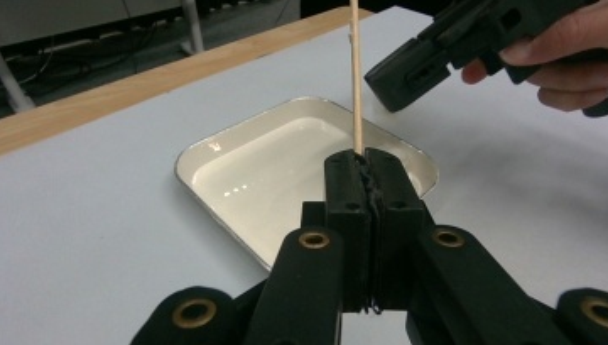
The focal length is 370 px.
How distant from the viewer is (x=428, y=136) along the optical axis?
1.062 feet

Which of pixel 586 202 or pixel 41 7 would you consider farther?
pixel 41 7

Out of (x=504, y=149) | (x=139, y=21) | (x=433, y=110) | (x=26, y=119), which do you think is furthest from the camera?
(x=139, y=21)

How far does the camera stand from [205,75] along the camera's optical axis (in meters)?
0.447

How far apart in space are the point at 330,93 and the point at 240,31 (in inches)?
72.61

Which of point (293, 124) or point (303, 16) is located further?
point (303, 16)

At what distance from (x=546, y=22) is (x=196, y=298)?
0.622ft

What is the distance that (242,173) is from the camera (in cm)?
28.6

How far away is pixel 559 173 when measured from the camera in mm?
288

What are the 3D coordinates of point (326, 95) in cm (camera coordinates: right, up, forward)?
(2.4, 7.8, 37.3)

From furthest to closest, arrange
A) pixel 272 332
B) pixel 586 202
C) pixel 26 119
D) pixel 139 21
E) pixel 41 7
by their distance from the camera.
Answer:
pixel 139 21, pixel 41 7, pixel 26 119, pixel 586 202, pixel 272 332

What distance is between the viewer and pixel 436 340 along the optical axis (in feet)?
0.222

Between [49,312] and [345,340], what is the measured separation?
161mm

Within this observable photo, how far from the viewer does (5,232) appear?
24.7cm

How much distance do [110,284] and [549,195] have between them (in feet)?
1.010

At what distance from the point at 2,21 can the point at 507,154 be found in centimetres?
161.5

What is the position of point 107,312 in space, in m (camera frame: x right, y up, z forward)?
(-0.107, -0.076, 0.206)

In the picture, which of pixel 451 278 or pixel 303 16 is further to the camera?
pixel 303 16

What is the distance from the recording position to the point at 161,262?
0.750 ft

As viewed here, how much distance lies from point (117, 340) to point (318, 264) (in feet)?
0.576

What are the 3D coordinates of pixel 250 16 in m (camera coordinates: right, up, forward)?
(-0.316, 0.940, 2.213)

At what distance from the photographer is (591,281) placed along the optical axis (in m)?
0.215

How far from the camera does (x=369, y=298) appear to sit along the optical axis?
0.277 ft
